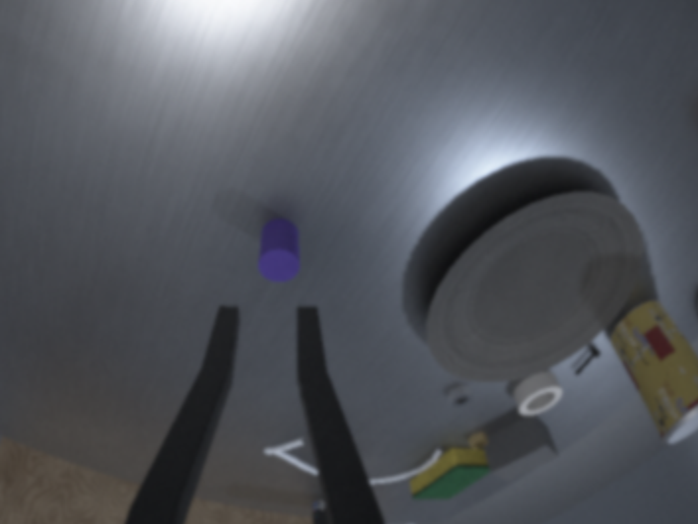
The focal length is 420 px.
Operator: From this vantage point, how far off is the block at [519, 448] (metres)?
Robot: Around 0.412 m.
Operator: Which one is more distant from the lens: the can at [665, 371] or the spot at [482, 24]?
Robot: Probably the can at [665, 371].
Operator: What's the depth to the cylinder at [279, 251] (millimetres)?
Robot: I'd say 216 mm.
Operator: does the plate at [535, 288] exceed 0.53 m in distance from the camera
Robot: nope
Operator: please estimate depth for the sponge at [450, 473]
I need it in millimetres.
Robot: It's about 436 mm away.
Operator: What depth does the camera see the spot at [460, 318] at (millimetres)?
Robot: 296 mm, roughly.
